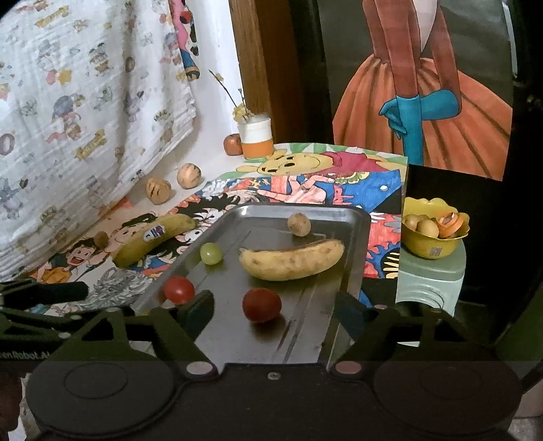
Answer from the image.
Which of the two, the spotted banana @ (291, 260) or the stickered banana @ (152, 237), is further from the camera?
The stickered banana is more distant.
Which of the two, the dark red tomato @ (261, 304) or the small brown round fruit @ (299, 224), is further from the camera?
The small brown round fruit is more distant.
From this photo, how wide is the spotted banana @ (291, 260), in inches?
I'd put it at 1.1 inches.
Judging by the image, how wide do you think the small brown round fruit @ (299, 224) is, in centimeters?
2.8 centimeters wide.
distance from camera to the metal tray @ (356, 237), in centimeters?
It's about 27.3 centimeters away.
